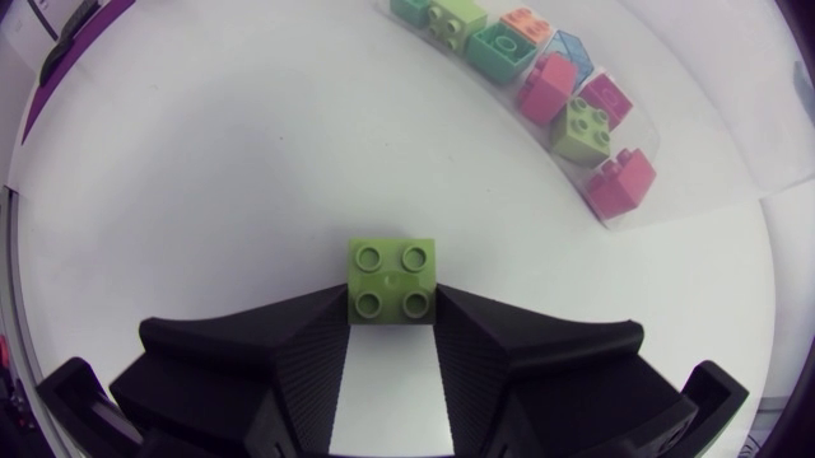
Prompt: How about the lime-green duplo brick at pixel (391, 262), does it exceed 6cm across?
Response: No.

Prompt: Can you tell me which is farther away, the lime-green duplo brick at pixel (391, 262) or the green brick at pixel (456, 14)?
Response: The green brick.

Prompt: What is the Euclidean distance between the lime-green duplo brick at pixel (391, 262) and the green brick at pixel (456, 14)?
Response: Roughly 0.140m.

